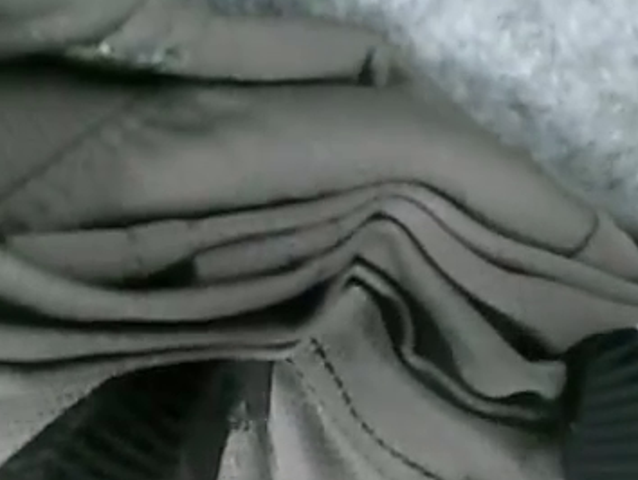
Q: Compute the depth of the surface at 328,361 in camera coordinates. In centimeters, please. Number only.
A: 12.0
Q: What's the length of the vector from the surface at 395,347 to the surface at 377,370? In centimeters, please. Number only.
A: 0.5
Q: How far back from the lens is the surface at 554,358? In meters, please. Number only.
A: 0.117
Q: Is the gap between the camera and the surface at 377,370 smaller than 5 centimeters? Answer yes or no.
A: No
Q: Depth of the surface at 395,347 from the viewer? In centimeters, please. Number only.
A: 12.0
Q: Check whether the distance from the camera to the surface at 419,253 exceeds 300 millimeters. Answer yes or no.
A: No
